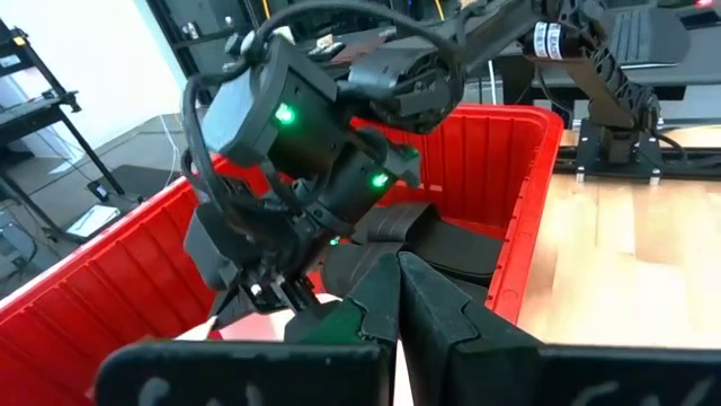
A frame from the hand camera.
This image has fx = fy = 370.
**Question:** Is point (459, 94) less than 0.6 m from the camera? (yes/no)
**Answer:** yes

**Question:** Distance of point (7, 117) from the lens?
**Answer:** 2.31 m

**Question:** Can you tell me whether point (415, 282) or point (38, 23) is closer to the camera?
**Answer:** point (415, 282)

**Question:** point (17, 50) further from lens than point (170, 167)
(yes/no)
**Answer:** no

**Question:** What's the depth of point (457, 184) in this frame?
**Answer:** 0.59 m

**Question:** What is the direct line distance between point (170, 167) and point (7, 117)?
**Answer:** 1.22 m

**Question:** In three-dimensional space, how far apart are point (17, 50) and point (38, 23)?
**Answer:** 1.90 m

